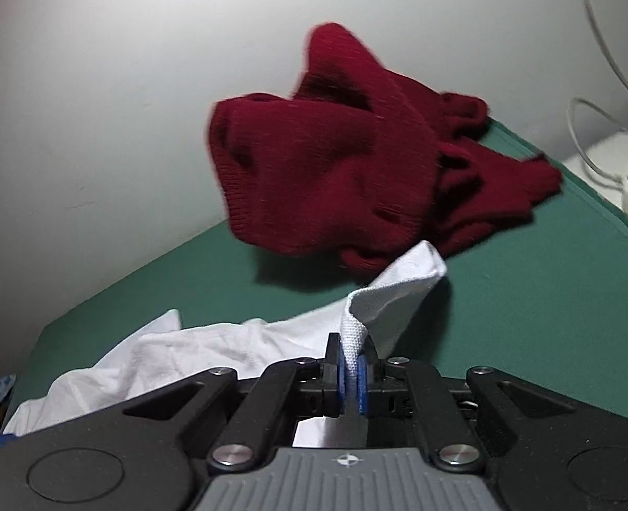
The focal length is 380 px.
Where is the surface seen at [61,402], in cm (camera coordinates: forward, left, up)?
(29.7, 25.9, -14.8)

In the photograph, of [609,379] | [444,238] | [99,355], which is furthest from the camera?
[99,355]

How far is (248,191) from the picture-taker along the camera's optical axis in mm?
272

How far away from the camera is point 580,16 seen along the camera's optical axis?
332 millimetres

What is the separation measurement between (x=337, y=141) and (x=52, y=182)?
40.8 cm

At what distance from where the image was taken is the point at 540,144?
1.447ft

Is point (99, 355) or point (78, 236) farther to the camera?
point (78, 236)

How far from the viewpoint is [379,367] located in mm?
101

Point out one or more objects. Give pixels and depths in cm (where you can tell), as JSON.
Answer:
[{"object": "white T-shirt", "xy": [397, 294]}, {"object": "green cover", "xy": [553, 315], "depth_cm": 17.6}]

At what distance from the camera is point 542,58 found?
0.371m

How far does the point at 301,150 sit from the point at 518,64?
0.341 metres

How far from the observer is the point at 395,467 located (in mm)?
52

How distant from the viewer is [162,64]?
0.351 meters

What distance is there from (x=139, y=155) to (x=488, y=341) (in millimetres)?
415

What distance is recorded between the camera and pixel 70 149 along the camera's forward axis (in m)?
0.391

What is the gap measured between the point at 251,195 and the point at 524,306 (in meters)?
0.198

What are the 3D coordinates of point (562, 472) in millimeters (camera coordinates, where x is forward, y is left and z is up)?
(42, -38, -35)

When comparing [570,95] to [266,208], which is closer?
[266,208]
